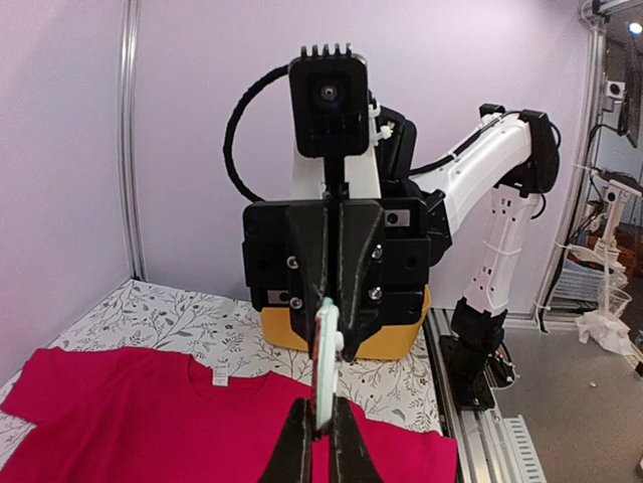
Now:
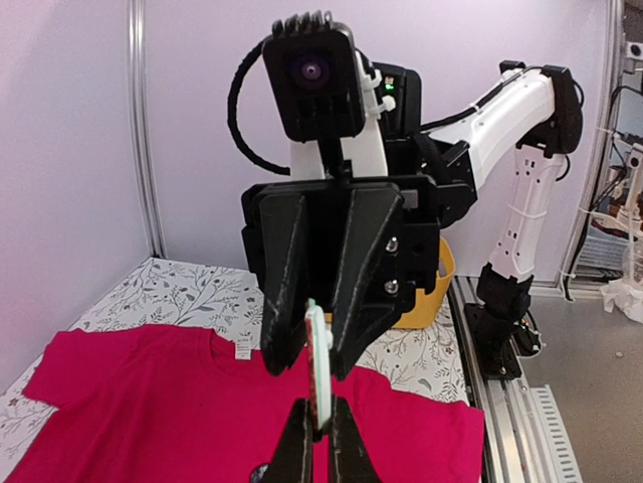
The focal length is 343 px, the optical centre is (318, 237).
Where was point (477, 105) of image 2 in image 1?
[455, 152]
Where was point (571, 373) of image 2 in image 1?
[544, 404]
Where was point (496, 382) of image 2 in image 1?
[470, 413]
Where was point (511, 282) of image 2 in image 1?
[485, 316]
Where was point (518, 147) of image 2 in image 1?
[496, 187]
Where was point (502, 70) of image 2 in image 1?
[482, 114]
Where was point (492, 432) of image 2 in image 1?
[465, 461]
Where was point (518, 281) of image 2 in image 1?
[492, 315]
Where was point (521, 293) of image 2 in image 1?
[495, 327]
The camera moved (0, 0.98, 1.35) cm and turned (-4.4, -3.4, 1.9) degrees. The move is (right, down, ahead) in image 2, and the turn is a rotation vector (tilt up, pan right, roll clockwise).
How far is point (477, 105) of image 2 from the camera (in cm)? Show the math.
Same point in image 1: (455, 152)
Lens distortion: too large to triangulate
Depth ≈ 30.5 cm
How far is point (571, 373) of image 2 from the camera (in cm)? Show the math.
Same point in image 1: (544, 404)
Lens distortion: too large to triangulate
Depth ≈ 44.0 cm
